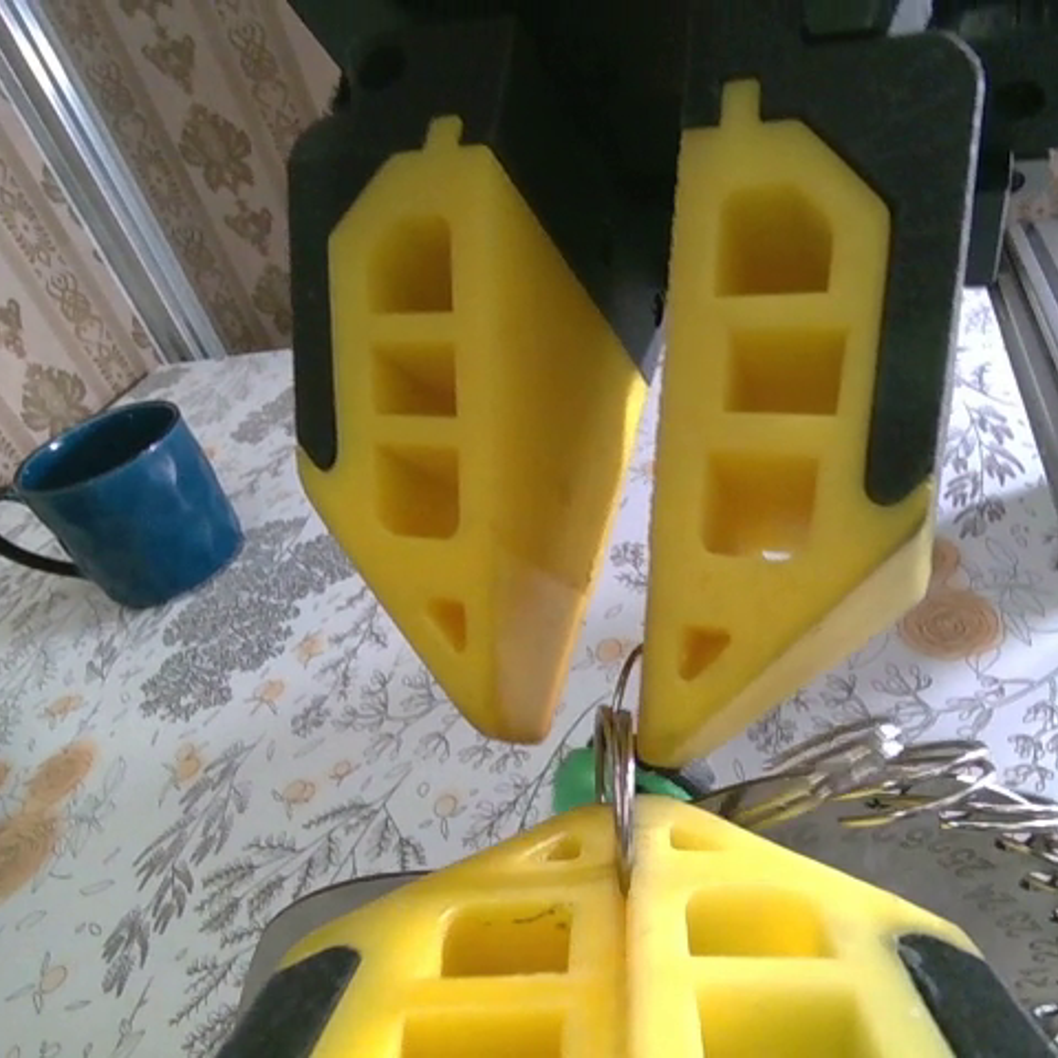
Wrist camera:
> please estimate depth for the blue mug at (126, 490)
About 0.432 m.
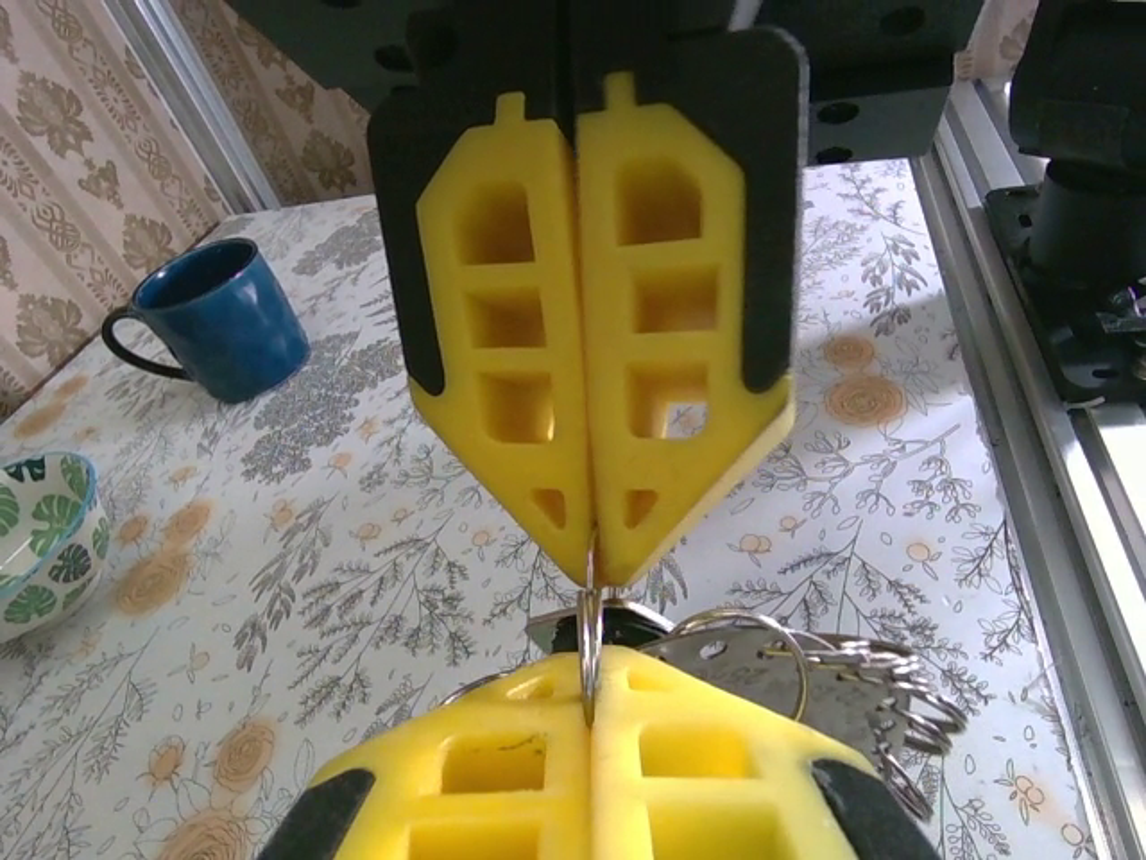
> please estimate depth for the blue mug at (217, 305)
About 0.445 m.
